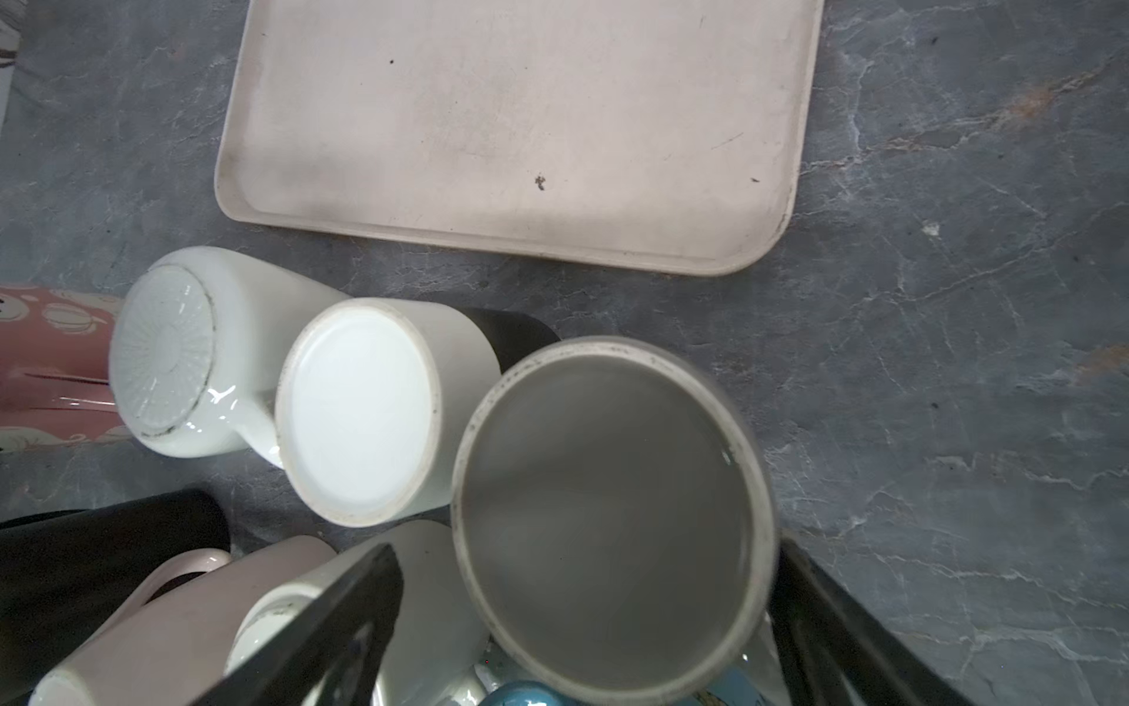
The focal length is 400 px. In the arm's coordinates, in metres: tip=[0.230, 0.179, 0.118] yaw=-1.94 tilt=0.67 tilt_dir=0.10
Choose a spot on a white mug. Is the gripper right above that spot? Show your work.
White mug: at (217, 312)
Going straight down, the gripper lands at: (649, 475)
Gap right in the image ≈ -0.173 m
Gap up in the image ≈ 0.070 m
Image right, in the arm's axes = (cos(yaw), sin(yaw)) = (cos(-1.94), sin(-1.94)) = (-0.361, -0.933)
Image up, in the arm's axes = (-sin(yaw), cos(yaw)) = (0.933, -0.361)
Move = gap right × image right + gap up × image up = -0.173 × (-0.361, -0.933) + 0.070 × (0.933, -0.361) = (0.128, 0.136) m
Goal = tip + move = (0.230, 0.179) + (0.128, 0.136) = (0.358, 0.315) m
Length of the move = √(0.128² + 0.136²) = 0.187 m
Lined up (within 0.02 m)? 0.187 ≥ 0.02, so no
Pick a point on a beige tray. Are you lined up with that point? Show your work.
Beige tray: at (590, 130)
Going straight down, the gripper lands at: (649, 475)
Gap right in the image ≈ -0.027 m
Gap up in the image ≈ 0.170 m
Image right, in the arm's axes = (cos(yaw), sin(yaw)) = (cos(-1.94), sin(-1.94)) = (-0.361, -0.933)
Image up, in the arm's axes = (-sin(yaw), cos(yaw)) = (0.933, -0.361)
Move = gap right × image right + gap up × image up = -0.027 × (-0.361, -0.933) + 0.170 × (0.933, -0.361) = (0.168, -0.036) m
Goal = tip + move = (0.230, 0.179) + (0.168, -0.036) = (0.398, 0.143) m
Length of the move = √(0.168² + (-0.036)²) = 0.172 m
Lined up (within 0.02 m)? 0.172 ≥ 0.02, so no
